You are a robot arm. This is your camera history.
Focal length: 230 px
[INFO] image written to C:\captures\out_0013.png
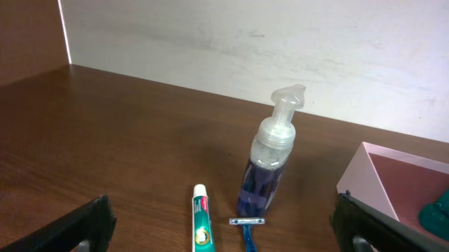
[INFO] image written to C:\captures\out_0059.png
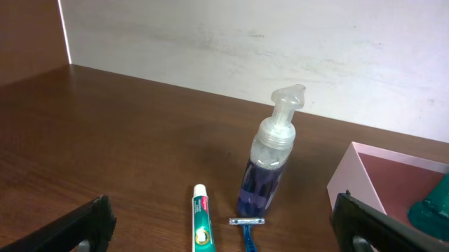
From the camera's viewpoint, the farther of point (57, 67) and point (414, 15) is point (57, 67).
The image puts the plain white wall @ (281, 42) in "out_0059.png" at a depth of 21.6 inches.
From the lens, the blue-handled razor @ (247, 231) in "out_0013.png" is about 11.0 inches away.
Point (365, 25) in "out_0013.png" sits 19.7 inches from the camera.
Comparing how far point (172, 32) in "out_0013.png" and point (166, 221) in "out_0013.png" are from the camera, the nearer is point (166, 221) in "out_0013.png".
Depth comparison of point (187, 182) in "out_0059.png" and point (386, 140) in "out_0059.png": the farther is point (386, 140) in "out_0059.png".
